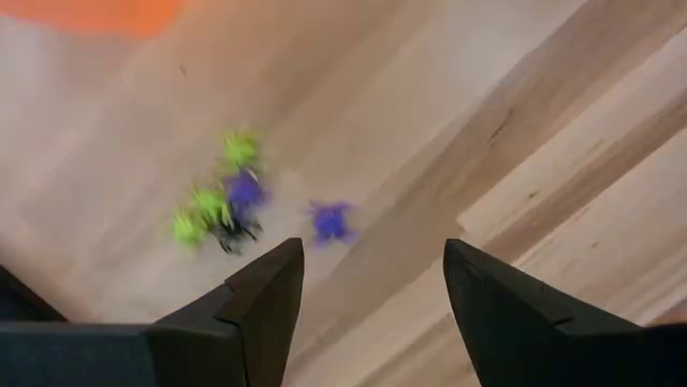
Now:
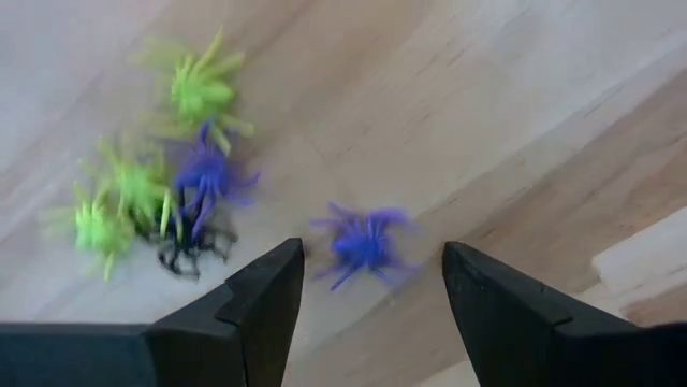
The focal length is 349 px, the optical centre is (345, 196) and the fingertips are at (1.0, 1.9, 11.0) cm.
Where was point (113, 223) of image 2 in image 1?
[193, 224]
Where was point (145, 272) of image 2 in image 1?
[211, 250]
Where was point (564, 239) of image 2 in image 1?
[438, 208]
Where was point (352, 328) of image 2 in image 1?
[331, 276]
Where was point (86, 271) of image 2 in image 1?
[178, 253]
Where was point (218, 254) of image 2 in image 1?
[251, 237]
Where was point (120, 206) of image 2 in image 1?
[198, 215]
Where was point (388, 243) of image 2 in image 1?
[344, 220]
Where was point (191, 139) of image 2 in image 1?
[235, 175]
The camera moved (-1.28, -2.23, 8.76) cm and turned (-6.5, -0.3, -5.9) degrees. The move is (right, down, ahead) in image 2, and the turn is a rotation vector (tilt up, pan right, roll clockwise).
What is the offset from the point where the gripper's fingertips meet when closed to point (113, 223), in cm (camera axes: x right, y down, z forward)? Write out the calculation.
In image 1: (193, 224)
Lens distortion: small
Corrected for the turn = (193, 224) rotated by (6.5, 0.3, 5.9) degrees = (195, 169)
Disparity in x = 195 - 113 = 82 px
Pixels from centre = 195 - 345 = -150 px
Depth = (focal length * move right - pixels from centre * move ahead) / disparity = (349 * (-1.28) - (-150) * 8.76) / 82 = (-446.72 - (-1314)) / 82 = 867.28 / 82 = 10.6 cm
Right of the camera = (x - centre x) * depth / focal length = (113 - 345) * 10.6 / 349 = -7.0 cm
Down from the camera = (y - centre y) * depth / focal length = (223 - 196) * 10.6 / 349 = 0.8 cm
Offset = (right, down, depth) - fingertips = (-7.0, 0.8, 10.6) - (1.0, 1.9, 11.0) = (-8.0, -1.1, -0.4) cm
Between the fingers? no
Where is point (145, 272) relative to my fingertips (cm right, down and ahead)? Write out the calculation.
In image 1: (211, 250)
Lens distortion: small
Corrected for the turn = (211, 250) rotated by (6.5, 0.3, 5.9) degrees = (211, 196)
Disparity in y = 196 - 272 = -76 px
Pixels from centre = 196 - 196 = 0 px
Depth = (focal length * move down - pixels from centre * move ahead) / disparity = (349 * (-2.23) - 0 * 8.76) / (-76) = (-778.27 - 0) / (-76) = -778.27 / (-76) = 10.2 cm
Right of the camera = (x - centre x) * depth / focal length = (145 - 345) * 10.2 / 349 = -5.8 cm
Down from the camera = (y - centre y) * depth / focal length = (272 - 196) * 10.2 / 349 = 2.2 cm
Offset = (right, down, depth) - fingertips = (-5.8, 2.2, 10.2) - (1.0, 1.9, 11.0) = (-6.8, 0.3, -0.8) cm
Between the fingers? no
